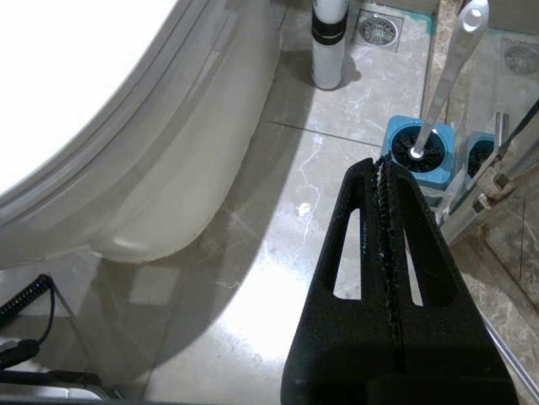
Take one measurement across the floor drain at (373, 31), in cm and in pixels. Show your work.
Actual size ≈ 7.9 cm
Edge pixels: (360, 31), (396, 31)
Apparent size = 396 − 360 = 36 px
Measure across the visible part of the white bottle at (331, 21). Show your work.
Actual size ≈ 5.4 cm
Edge pixels: (312, 20), (345, 23)
Apparent size = √((345 − 312)² + (23 − 20)²) = 33 px
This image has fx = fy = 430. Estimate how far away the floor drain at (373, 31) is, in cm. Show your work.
Depth = focal length × actual size / apparent size = 430 × 7.9 / 36 = 94.4 cm
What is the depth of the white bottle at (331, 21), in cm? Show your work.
Depth = focal length × actual size / apparent size = 430 × 5.4 / 33 = 70.4 cm
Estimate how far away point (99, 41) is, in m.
0.330
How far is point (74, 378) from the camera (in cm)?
54.4
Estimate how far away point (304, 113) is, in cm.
82.0
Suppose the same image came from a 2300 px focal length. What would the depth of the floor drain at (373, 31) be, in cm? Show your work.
Depth = focal length × actual size / apparent size = 2300 × 7.9 / 36 = 504.7 cm
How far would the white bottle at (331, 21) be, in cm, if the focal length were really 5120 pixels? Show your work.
Depth = focal length × actual size / apparent size = 5120 × 5.4 / 33 = 837.8 cm
